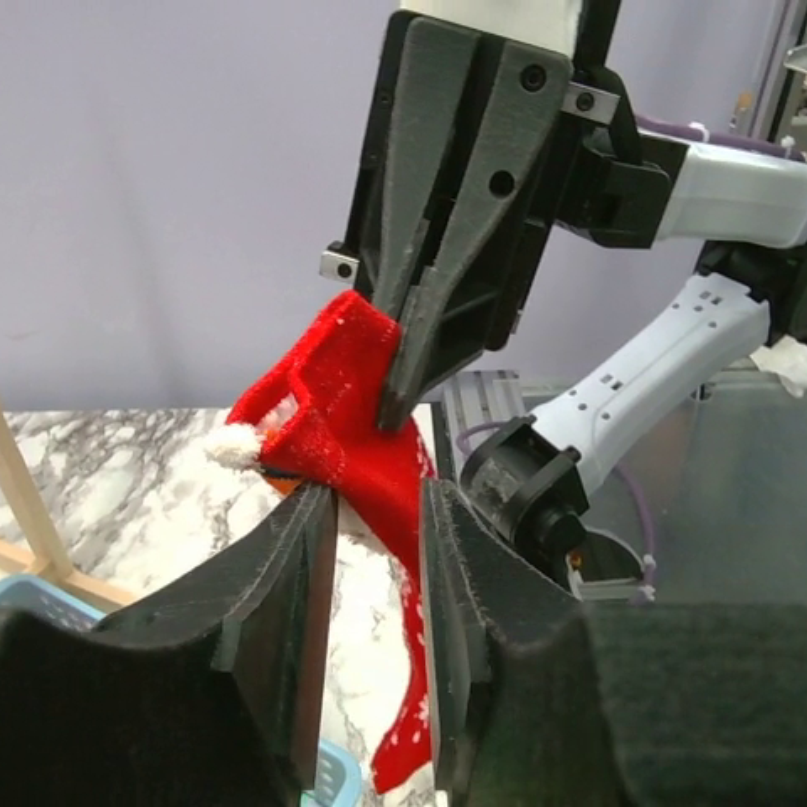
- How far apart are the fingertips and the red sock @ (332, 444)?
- 0.015 metres
